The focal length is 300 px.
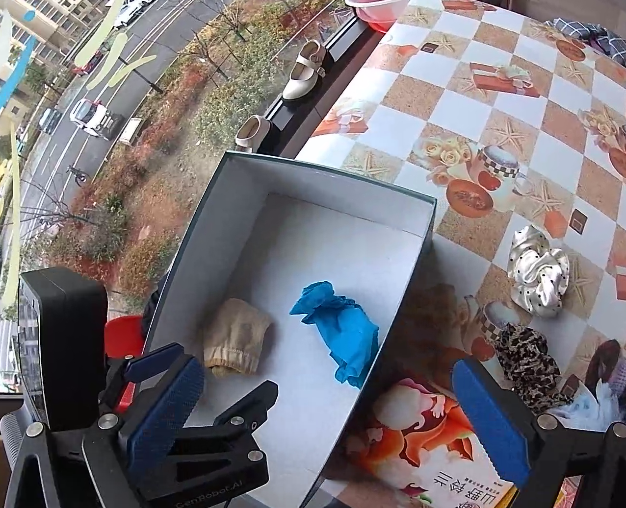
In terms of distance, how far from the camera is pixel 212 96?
1.365 m

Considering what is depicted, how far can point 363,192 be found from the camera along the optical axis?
253mm

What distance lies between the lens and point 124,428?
0.061 metres

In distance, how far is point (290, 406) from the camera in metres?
0.295

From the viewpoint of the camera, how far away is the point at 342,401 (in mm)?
279

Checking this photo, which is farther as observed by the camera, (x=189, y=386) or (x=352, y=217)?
(x=352, y=217)

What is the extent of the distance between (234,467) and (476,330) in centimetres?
24.6

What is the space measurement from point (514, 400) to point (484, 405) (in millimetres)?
11

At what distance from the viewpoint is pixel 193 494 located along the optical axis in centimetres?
8.7

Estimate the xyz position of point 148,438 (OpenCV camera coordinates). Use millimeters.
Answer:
(-47, 51, 65)

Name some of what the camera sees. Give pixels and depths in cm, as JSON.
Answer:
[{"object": "white dotted scrunchie", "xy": [537, 271], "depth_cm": 20.3}, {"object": "leopard scrunchie", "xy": [527, 364], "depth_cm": 18.7}, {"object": "checkered table", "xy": [520, 97], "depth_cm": 28.5}, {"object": "printed packet", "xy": [436, 454], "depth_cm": 18.3}, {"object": "white-lined box", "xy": [365, 262], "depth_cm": 30.7}, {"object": "crumpled blue cloth", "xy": [338, 332], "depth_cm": 26.4}]

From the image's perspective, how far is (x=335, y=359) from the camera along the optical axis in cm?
27.8

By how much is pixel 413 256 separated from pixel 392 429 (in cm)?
16.6

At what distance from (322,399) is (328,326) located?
84 mm

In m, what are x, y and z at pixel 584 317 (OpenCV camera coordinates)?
(0.278, 0.061, 0.212)

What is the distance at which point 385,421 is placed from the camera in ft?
0.675

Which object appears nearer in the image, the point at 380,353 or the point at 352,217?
the point at 380,353
